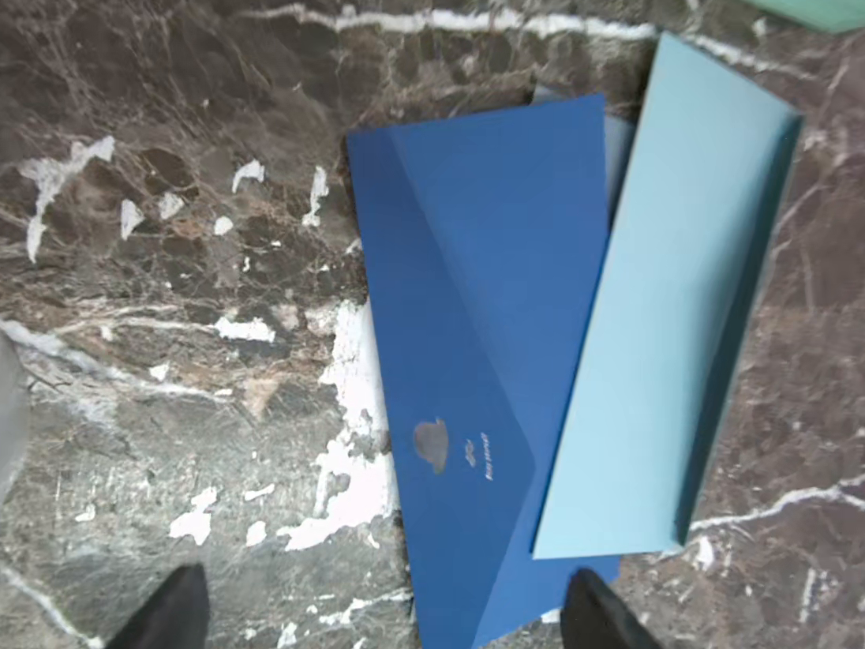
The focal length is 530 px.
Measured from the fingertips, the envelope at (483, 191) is 14cm away.
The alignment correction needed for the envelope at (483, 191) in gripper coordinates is 4cm to the right and 3cm up.
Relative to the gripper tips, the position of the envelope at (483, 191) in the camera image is higher.
